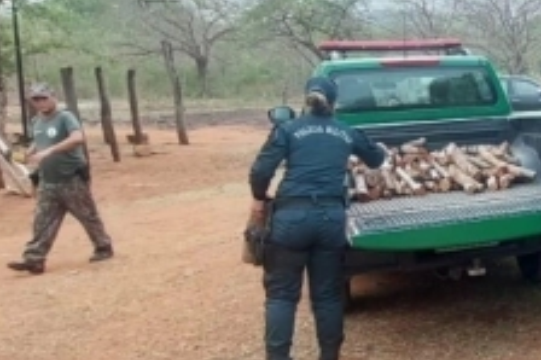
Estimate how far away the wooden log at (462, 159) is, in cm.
589.8
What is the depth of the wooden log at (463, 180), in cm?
565.2
